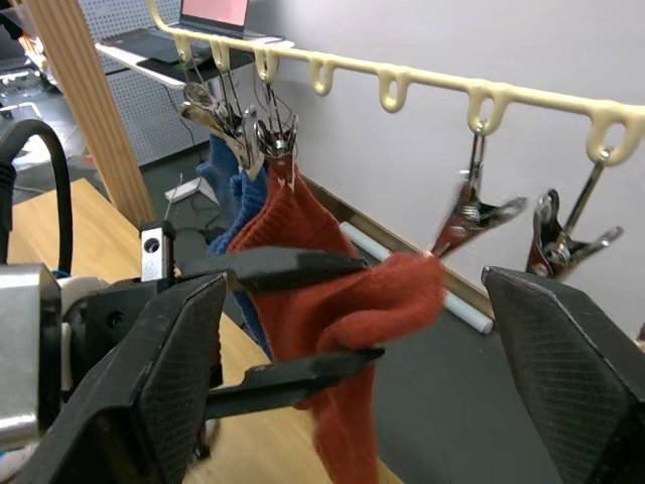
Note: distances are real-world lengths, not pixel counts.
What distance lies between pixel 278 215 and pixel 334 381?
82 millimetres

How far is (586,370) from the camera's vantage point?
0.066m

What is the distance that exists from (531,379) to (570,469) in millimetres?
17

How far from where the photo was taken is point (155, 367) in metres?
0.065

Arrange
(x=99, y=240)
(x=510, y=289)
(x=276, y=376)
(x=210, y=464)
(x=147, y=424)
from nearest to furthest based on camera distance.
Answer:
(x=147, y=424)
(x=510, y=289)
(x=276, y=376)
(x=210, y=464)
(x=99, y=240)

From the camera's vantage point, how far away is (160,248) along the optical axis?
14.7 cm

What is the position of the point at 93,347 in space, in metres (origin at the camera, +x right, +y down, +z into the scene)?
(-0.074, 0.035, 0.126)

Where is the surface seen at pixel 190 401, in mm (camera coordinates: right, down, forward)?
(-26, 33, 79)

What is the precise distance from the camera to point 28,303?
0.104m

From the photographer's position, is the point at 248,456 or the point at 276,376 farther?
the point at 248,456

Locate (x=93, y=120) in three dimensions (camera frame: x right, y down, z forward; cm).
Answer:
(-27.1, -13.9, 46.3)

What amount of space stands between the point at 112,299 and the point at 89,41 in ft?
1.415

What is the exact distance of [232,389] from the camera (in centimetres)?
13.7

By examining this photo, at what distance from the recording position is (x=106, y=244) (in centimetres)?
48.5

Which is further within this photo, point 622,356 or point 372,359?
point 372,359

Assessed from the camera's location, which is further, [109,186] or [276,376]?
[109,186]

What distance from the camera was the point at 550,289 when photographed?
0.265ft

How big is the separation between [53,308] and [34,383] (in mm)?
22

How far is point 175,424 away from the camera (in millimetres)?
71

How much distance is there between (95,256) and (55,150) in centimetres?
35.3

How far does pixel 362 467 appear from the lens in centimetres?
20.6

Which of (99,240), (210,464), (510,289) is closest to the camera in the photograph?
(510,289)
